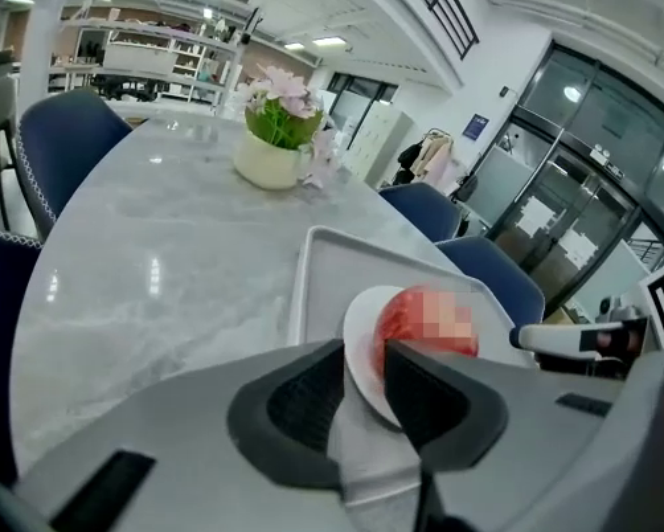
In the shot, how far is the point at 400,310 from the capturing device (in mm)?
137

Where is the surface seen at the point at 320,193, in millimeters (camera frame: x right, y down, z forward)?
(-27, -157, 423)

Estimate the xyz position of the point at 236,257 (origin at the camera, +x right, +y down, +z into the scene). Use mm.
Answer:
(-104, -8, 211)

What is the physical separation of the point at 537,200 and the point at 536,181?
0.29m

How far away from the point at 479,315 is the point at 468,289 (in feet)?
0.23

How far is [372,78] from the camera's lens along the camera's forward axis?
3457mm

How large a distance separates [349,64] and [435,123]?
2.85 m

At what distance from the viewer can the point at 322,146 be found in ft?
1.06

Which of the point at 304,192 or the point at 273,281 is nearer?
the point at 273,281

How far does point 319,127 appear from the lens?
30.1cm

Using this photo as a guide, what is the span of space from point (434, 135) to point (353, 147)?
1.70 metres

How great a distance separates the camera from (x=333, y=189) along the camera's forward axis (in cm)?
47.2

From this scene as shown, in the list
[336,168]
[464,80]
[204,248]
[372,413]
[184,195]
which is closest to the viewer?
[372,413]

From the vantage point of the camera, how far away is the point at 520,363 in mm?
227

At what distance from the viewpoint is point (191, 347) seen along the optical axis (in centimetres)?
13.3

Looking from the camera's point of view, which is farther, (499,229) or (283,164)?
(499,229)

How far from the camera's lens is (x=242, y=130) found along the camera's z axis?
550mm

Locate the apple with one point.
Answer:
[425, 322]
